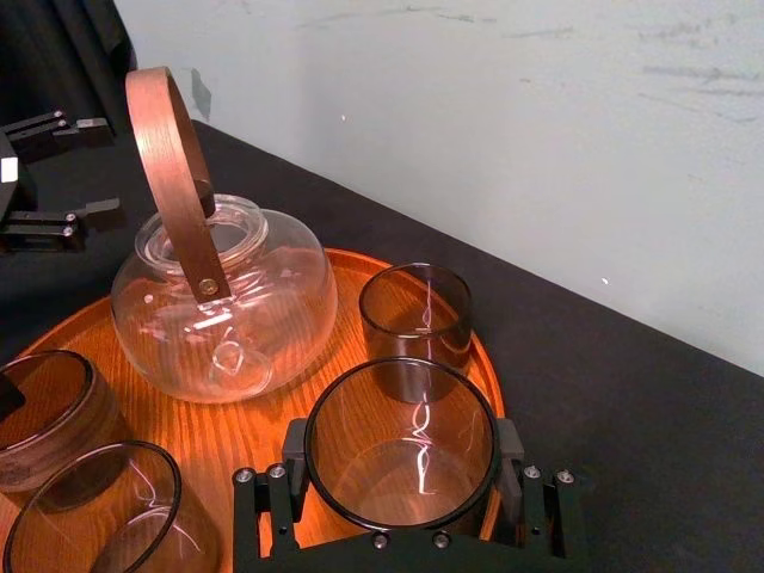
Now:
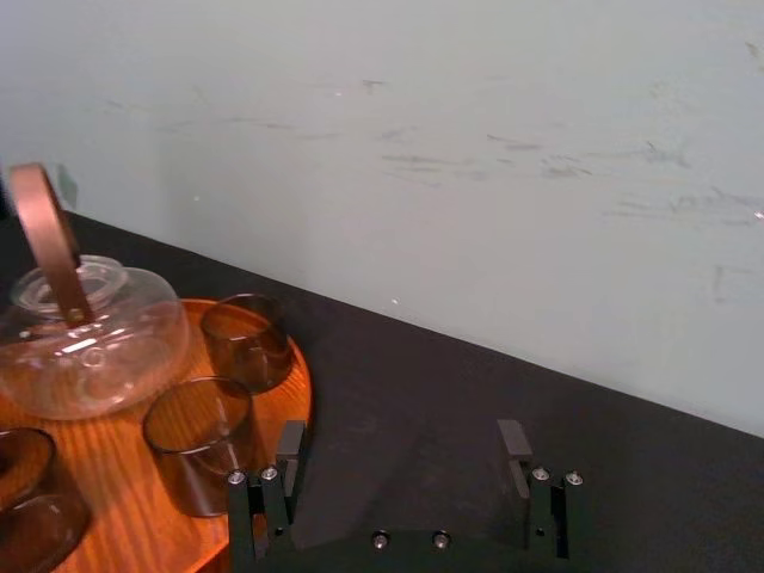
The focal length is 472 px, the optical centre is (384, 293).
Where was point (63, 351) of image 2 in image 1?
[193, 327]
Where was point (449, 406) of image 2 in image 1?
[711, 471]
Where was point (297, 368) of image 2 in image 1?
[478, 369]
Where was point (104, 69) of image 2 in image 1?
out of view
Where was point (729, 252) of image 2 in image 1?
out of view
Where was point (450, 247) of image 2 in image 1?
[734, 221]
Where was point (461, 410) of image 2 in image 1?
[732, 481]
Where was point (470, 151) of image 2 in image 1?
out of view
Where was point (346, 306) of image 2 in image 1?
[531, 277]
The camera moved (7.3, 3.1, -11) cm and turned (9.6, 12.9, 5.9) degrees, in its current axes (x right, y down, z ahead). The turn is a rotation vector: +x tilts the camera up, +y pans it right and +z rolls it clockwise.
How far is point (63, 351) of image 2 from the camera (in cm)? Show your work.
Match in image 1: (193, 327)
Lens distortion: small
Without the rotation = (193, 327) rotated by (-9.6, -12.9, -5.9) degrees = (55, 448)
Shift in y = 448 - 351 = 97 px
Pixels from centre = 448 - 293 = 155 px
Depth = (focal length · move down - pixels from centre · move ahead) / shift = (472 · 3.1 - 155 · (-11)) / 97 = (1463.2 - (-1705)) / 97 = 3168.2 / 97 = 32.7 cm
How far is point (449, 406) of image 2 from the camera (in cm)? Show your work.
Match in image 1: (711, 471)
Lens distortion: small
Without the rotation = (711, 471) rotated by (-9.6, -12.9, -5.9) degrees = (608, 510)
Shift in x = 608 - 449 = 159 px
Pixels from centre = 608 - 384 = 224 px
Depth = (focal length · move right - pixels from centre · move ahead) / shift = (472 · 7.3 - 224 · (-11)) / 159 = (3445.6 - (-2464)) / 159 = 5909.6 / 159 = 37.2 cm
